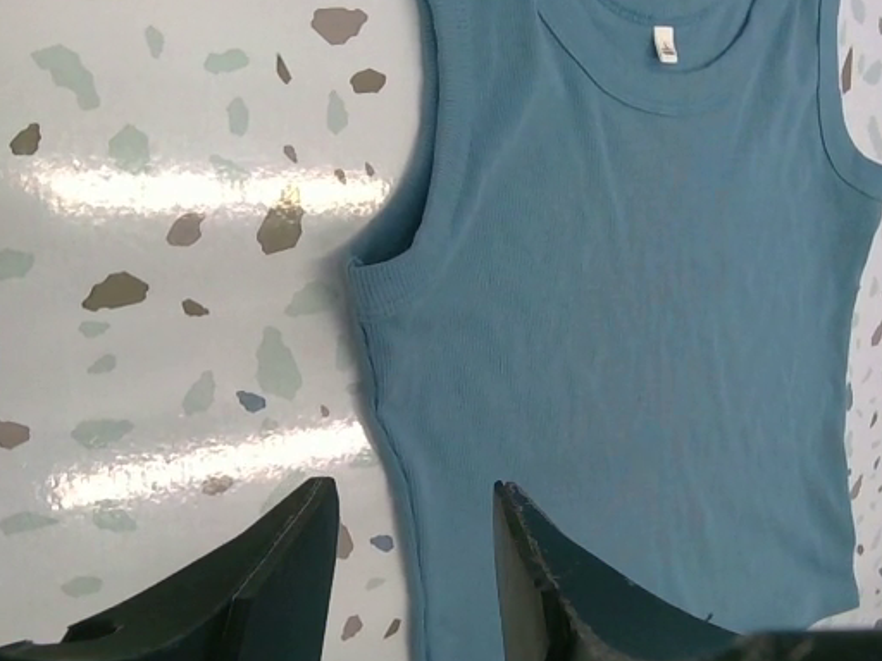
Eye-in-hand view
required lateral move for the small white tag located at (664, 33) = right
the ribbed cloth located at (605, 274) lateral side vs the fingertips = right
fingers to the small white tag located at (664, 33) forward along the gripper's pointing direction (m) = 0.246
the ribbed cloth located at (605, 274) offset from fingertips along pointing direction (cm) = 17.0
